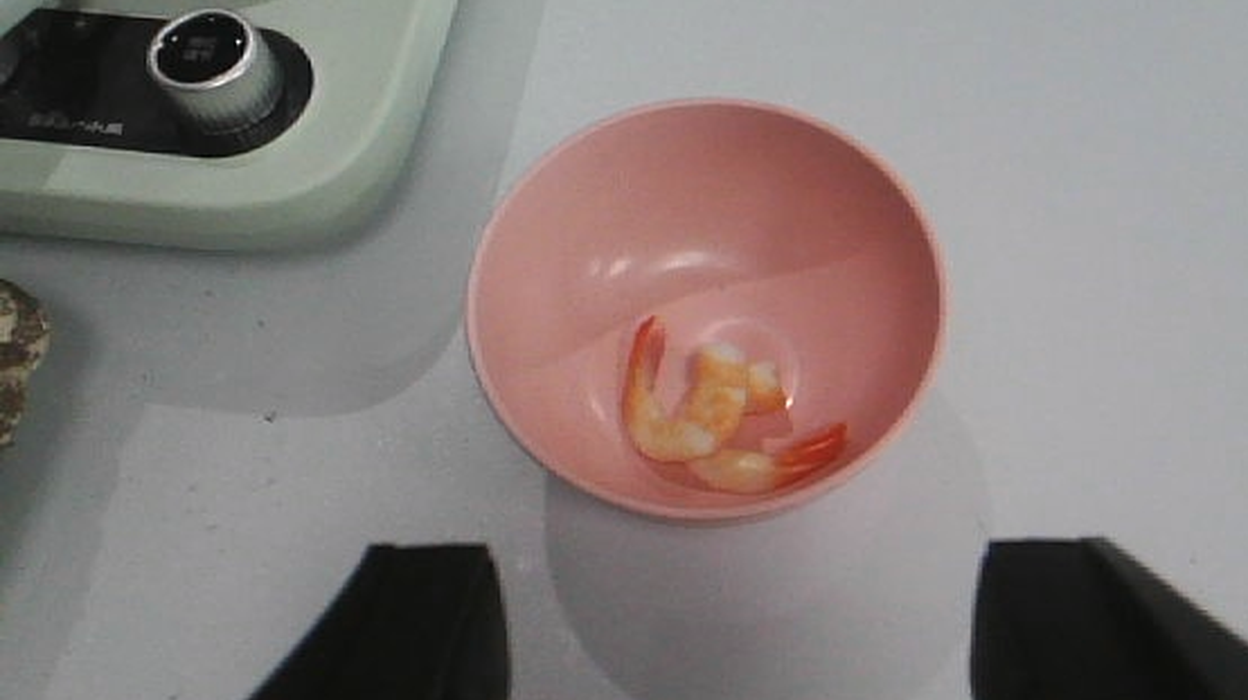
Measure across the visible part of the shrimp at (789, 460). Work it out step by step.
Real size ≈ 4.1 cm
Opposite edges: (704, 479), (841, 449)
Apparent size = sqrt((841 - 704)^2 + (479 - 449)^2) = 140 px
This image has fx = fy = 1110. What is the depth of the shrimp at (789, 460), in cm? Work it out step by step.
Distance from the camera = focal length * real size / apparent size = 1110 * 4.1 / 140 = 32.5 cm
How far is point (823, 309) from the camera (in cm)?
34.9
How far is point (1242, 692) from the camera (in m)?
0.084
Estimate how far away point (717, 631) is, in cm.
32.3
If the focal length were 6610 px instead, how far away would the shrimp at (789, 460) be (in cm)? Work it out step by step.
Distance from the camera = focal length * real size / apparent size = 6610 * 4.1 / 140 = 193.6 cm
